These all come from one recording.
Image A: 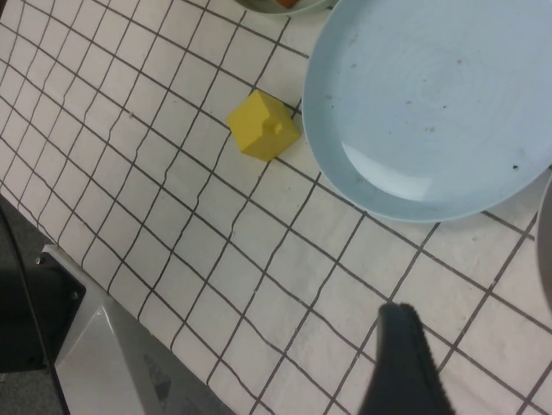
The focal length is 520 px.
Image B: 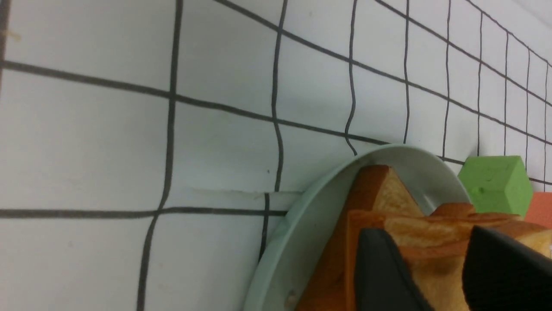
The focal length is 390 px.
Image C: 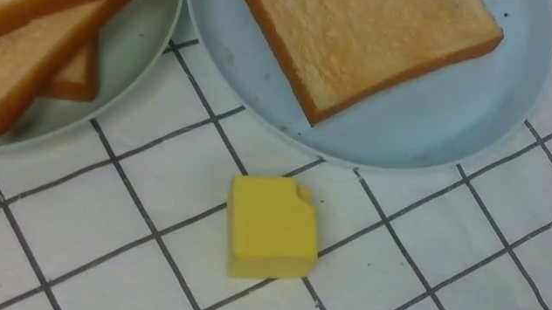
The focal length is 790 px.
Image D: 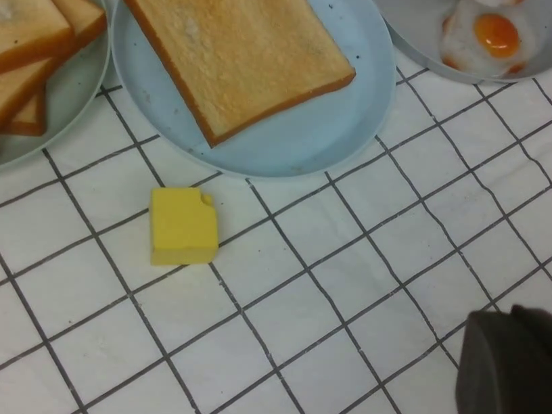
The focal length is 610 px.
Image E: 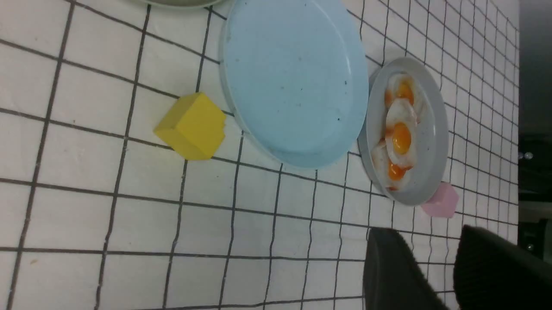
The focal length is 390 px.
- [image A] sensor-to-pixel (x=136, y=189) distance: 499 mm
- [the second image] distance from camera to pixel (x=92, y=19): 124 mm
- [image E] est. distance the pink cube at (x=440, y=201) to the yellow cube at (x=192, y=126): 367 mm
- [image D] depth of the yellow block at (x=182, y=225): 325 mm
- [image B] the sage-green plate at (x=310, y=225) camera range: 174 mm
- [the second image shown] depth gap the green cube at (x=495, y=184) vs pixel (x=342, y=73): 46 mm
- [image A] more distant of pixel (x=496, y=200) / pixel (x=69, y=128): pixel (x=69, y=128)
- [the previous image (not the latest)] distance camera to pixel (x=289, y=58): 393 mm
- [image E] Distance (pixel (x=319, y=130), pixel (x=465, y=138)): 341 mm
